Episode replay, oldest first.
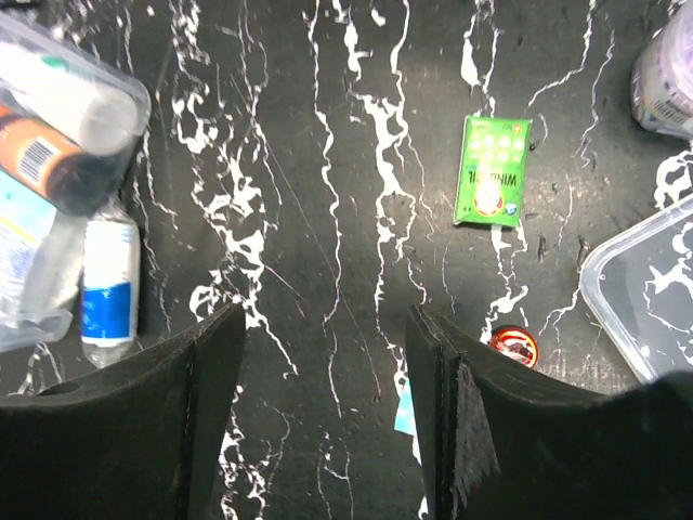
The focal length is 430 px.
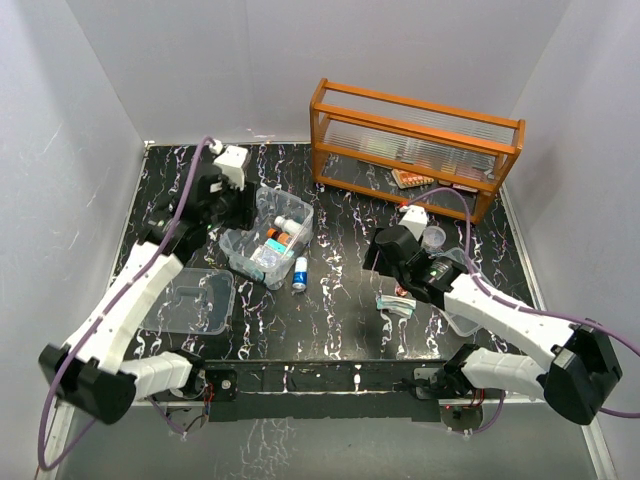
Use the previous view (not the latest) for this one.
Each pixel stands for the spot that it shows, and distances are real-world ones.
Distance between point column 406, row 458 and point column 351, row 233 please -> ~5.6 in
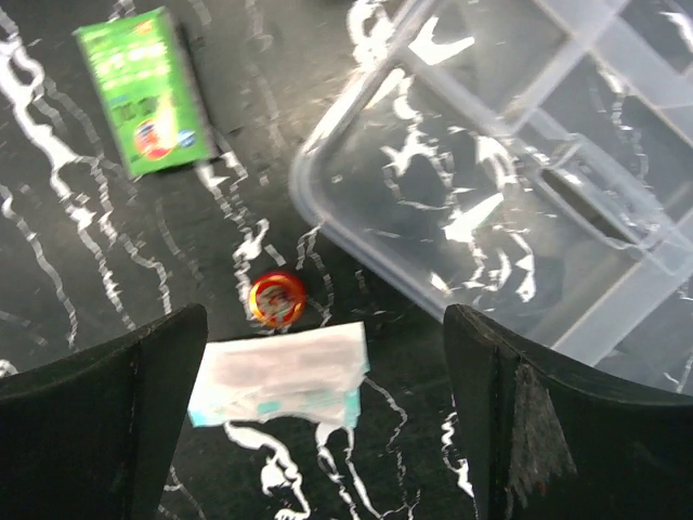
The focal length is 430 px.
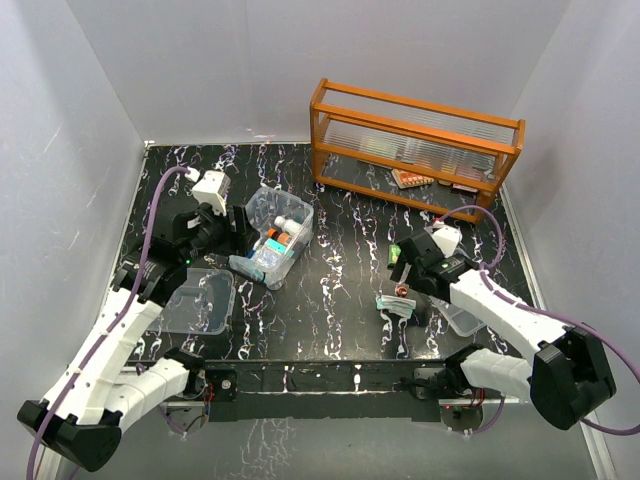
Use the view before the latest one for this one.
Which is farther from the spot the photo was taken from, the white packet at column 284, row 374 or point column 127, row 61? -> Probably the white packet at column 284, row 374.
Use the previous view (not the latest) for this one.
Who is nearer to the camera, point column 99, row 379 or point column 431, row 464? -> I'd say point column 99, row 379.
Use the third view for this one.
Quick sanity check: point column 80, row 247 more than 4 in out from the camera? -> Yes.
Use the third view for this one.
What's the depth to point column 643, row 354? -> I'd say 8.0 in.
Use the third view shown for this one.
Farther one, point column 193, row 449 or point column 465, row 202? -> I think point column 193, row 449.
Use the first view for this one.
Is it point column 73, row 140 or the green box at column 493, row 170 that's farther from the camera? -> Farther: point column 73, row 140
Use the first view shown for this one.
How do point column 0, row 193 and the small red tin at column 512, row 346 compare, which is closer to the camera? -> Pretty sure it's the small red tin at column 512, row 346.
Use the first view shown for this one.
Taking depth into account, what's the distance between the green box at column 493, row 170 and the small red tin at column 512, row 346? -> Straight line: 3.8 in.
